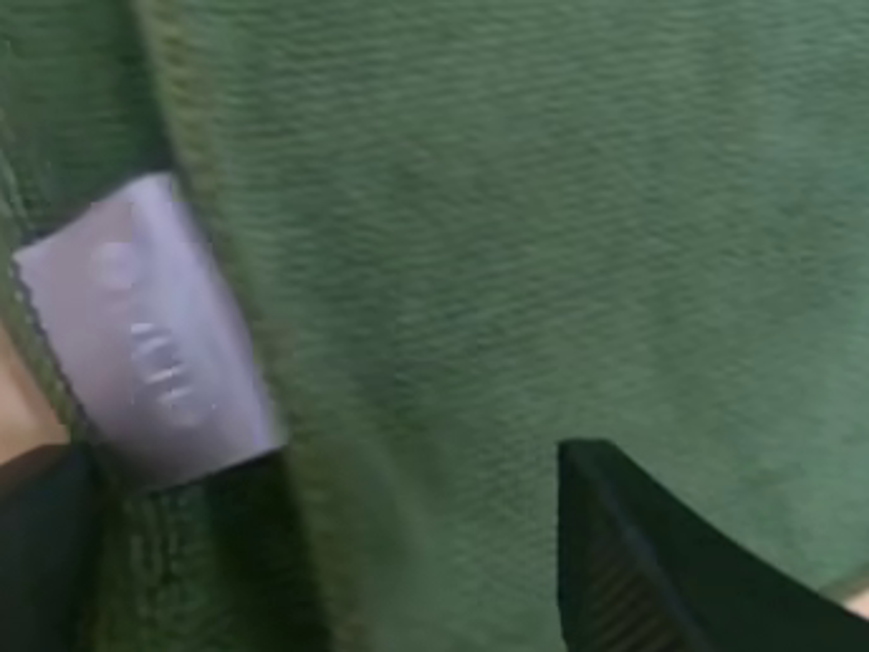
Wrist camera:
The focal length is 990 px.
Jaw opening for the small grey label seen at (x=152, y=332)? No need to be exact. 22 mm
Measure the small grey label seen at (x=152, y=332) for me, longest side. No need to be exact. Roughly 36 mm.
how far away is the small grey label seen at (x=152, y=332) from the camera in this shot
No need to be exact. 122 mm, roughly.
